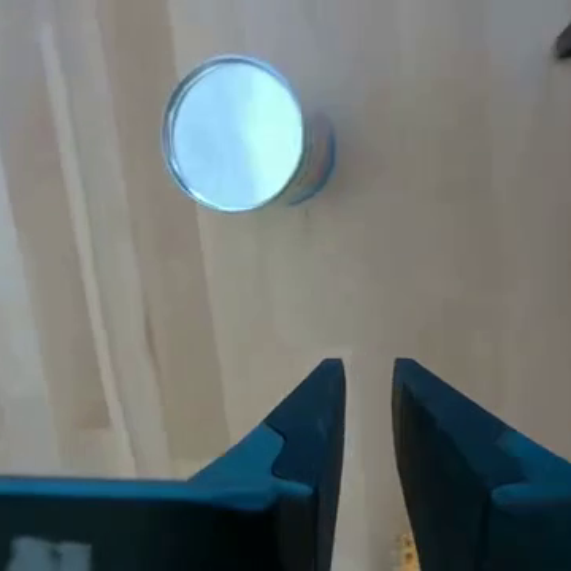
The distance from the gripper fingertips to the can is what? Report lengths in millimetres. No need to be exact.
155 mm
